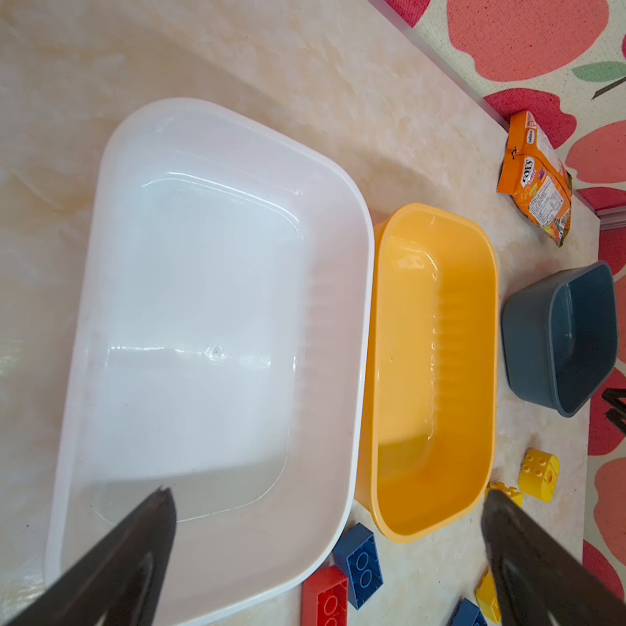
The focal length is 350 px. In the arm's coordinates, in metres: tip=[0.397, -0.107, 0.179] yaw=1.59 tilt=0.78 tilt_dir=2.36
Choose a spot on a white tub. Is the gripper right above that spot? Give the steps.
White tub: at (215, 387)
Going straight down, the gripper lands at: (176, 401)
Offset right in the image ≈ 0.025 m
Offset up in the image ≈ 0.006 m
Image right, in the arm's axes = (cos(yaw), sin(yaw)) = (cos(1.59), sin(1.59)) = (-0.019, 1.000)
Image up, in the arm's axes = (-sin(yaw), cos(yaw)) = (-1.000, -0.019)
Move = offset right × image right + offset up × image up = 0.025 × (-0.019, 1.000) + 0.006 × (-1.000, -0.019) = (-0.006, 0.025) m
Target = tip + move = (0.397, -0.107) + (-0.006, 0.025) = (0.391, -0.082) m
Distance to move = √((-0.006)² + 0.025²) = 0.026 m
Lined up (within 0.02 m)? 0.026 ≥ 0.02, so no
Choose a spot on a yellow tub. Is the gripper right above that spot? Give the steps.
Yellow tub: at (426, 435)
Going straight down, the gripper lands at: (176, 401)
Offset right in the image ≈ 0.249 m
Offset up in the image ≈ -0.063 m
Image right, in the arm's axes = (cos(yaw), sin(yaw)) = (cos(1.59), sin(1.59)) = (-0.019, 1.000)
Image up, in the arm's axes = (-sin(yaw), cos(yaw)) = (-1.000, -0.019)
Move = offset right × image right + offset up × image up = 0.249 × (-0.019, 1.000) + (-0.063) × (-1.000, -0.019) = (0.058, 0.250) m
Target = tip + move = (0.397, -0.107) + (0.058, 0.250) = (0.455, 0.143) m
Distance to move = √(0.058² + 0.250²) = 0.257 m
Lined up (within 0.02 m)? 0.257 ≥ 0.02, so no
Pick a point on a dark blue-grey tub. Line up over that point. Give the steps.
Dark blue-grey tub: at (552, 366)
Going straight down, the gripper lands at: (176, 401)
Offset right in the image ≈ 0.419 m
Offset up in the image ≈ -0.001 m
Image right, in the arm's axes = (cos(yaw), sin(yaw)) = (cos(1.59), sin(1.59)) = (-0.019, 1.000)
Image up, in the arm's axes = (-sin(yaw), cos(yaw)) = (-1.000, -0.019)
Move = offset right × image right + offset up × image up = 0.419 × (-0.019, 1.000) + (-0.001) × (-1.000, -0.019) = (-0.007, 0.419) m
Target = tip + move = (0.397, -0.107) + (-0.007, 0.419) = (0.390, 0.312) m
Distance to move = √((-0.007)² + 0.419²) = 0.419 m
Lined up to begin with (within 0.02 m)? 0.419 ≥ 0.02, so no
